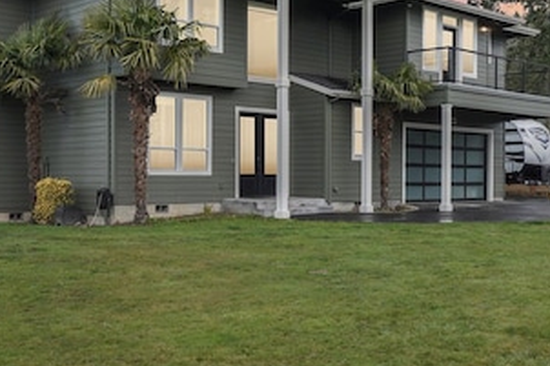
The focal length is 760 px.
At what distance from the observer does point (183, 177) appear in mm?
17833

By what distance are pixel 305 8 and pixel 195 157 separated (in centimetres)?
544

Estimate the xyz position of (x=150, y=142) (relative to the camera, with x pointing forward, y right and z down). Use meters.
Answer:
(17.46, -2.80, -0.91)

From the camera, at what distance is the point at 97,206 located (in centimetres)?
1718

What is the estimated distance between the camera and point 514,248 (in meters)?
10.9

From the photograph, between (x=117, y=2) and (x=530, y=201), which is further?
(x=530, y=201)

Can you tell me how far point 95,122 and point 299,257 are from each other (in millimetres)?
8905

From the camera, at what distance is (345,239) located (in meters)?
12.2

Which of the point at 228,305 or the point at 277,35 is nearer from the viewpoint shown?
the point at 228,305

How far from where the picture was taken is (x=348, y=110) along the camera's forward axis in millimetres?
19811

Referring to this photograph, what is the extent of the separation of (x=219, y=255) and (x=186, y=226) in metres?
4.54

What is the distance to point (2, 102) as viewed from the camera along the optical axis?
62.2 ft

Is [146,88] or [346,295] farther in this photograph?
[146,88]

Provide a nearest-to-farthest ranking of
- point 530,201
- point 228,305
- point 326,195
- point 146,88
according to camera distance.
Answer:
point 228,305 → point 146,88 → point 326,195 → point 530,201

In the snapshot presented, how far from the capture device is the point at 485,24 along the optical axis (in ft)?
79.3

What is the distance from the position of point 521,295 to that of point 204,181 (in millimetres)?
11525

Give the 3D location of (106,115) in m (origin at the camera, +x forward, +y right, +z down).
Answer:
(17.30, -3.74, -1.51)

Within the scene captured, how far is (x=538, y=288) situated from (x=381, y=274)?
1.85 metres

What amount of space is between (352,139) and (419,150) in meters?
3.35

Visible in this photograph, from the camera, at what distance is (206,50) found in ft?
54.8

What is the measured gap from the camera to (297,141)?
783 inches

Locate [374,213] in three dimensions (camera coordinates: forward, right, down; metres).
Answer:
(17.99, 2.38, 0.74)

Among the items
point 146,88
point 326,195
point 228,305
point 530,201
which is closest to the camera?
point 228,305
